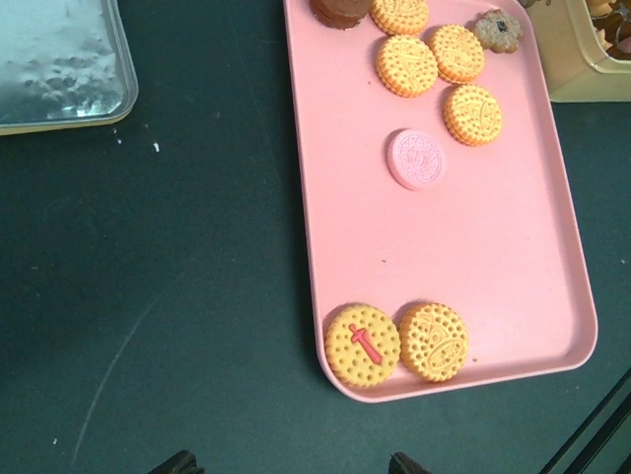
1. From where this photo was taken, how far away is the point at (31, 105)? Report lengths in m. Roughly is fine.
0.22 meters.
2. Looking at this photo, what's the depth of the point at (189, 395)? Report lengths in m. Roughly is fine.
0.23 meters.
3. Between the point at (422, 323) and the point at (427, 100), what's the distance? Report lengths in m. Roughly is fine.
0.16 meters.
